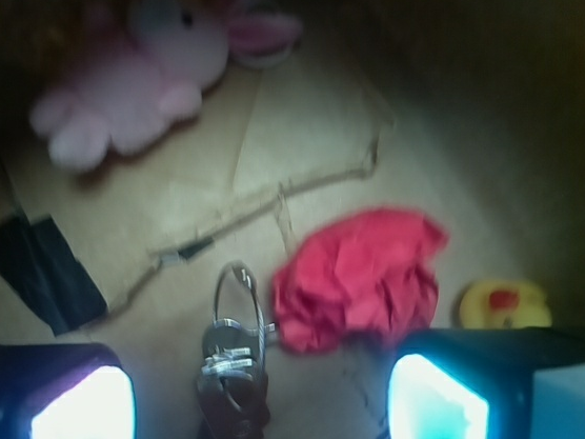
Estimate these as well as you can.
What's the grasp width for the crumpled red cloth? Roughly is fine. 36 millimeters
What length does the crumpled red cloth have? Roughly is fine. 54 millimeters
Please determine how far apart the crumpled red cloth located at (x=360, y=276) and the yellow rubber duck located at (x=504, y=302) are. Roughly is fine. 61 millimeters
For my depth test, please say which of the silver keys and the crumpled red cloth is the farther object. The silver keys
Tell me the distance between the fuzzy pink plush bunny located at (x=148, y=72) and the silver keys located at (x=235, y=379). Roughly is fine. 115 millimeters
